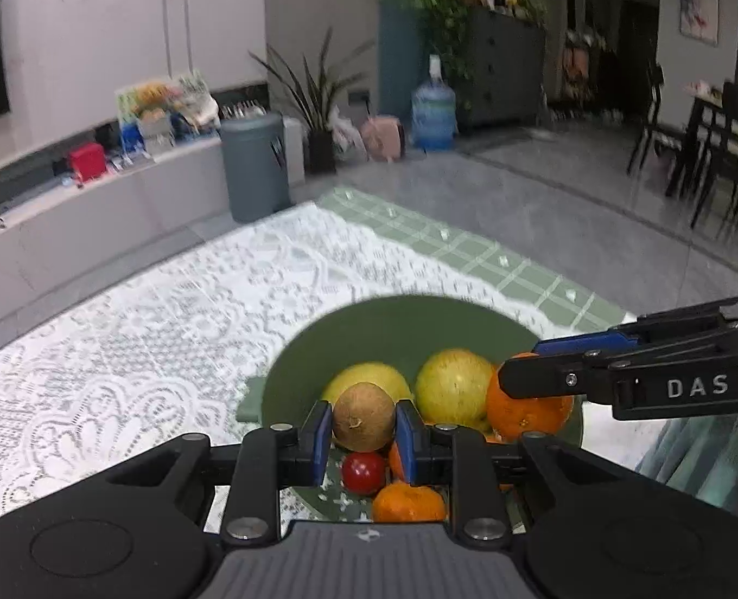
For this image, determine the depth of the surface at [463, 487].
Estimated at 7.5cm.
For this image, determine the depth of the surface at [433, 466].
Estimated at 10.1cm.
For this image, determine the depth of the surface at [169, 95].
Estimated at 138.9cm.
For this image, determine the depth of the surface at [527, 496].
Estimated at 8.4cm.
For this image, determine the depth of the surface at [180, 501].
Estimated at 6.5cm.
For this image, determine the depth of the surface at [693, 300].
Estimated at 116.0cm.
